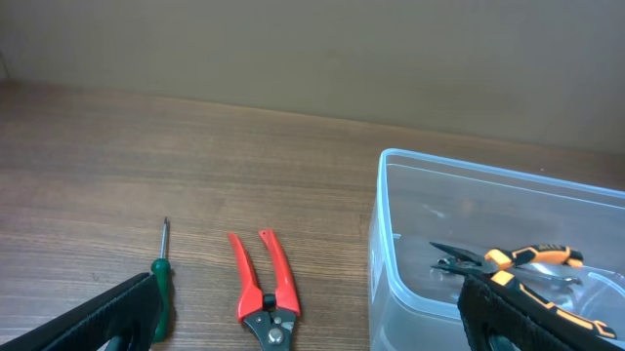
With 12 o'clock as straight ahead, which is closer to the direction of the handle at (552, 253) for a viewer at the camera looking where it looks: 9 o'clock or 3 o'clock? 3 o'clock.
Would you agree or disagree with calling it a mistake to say the handle is right of the gripper from the camera's view? Disagree.
